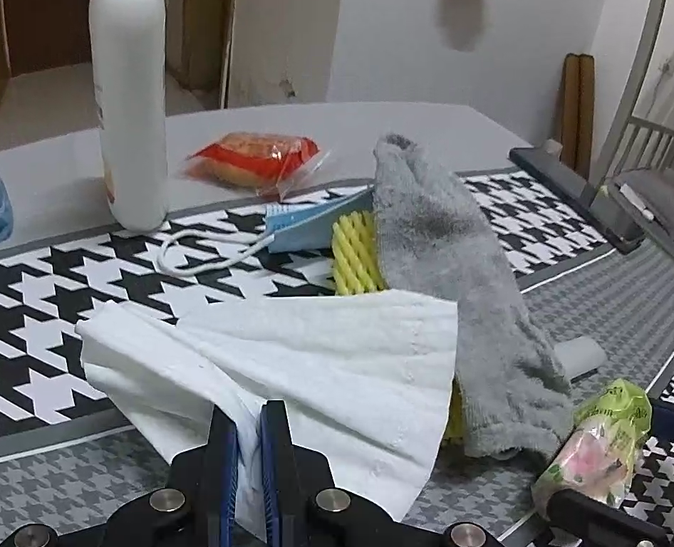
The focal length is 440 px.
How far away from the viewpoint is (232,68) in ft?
6.037

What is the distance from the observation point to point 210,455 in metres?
0.088

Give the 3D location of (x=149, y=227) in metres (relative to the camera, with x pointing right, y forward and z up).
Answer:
(-0.105, 0.231, 0.027)

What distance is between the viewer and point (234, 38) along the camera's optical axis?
5.768 feet

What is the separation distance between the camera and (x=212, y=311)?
0.143 m

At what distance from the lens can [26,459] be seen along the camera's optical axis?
123mm

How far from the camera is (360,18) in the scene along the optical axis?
1.173 m

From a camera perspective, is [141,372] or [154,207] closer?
[141,372]

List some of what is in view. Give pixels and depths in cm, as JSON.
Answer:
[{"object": "white cloth", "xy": [315, 369], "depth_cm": 12.7}, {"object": "houndstooth mat", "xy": [16, 305], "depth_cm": 17.4}]

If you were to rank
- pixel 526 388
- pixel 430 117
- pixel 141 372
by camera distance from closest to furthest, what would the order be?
pixel 141 372 < pixel 526 388 < pixel 430 117

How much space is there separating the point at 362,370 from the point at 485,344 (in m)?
0.071

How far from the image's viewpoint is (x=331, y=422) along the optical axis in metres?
0.118

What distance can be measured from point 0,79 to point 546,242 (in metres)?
3.290

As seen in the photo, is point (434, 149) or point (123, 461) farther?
point (434, 149)

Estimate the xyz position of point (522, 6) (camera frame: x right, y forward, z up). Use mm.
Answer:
(817, 1443, 1081)

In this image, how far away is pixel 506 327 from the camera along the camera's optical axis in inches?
7.34

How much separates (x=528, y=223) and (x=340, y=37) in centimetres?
108.3

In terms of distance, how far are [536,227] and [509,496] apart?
0.784ft
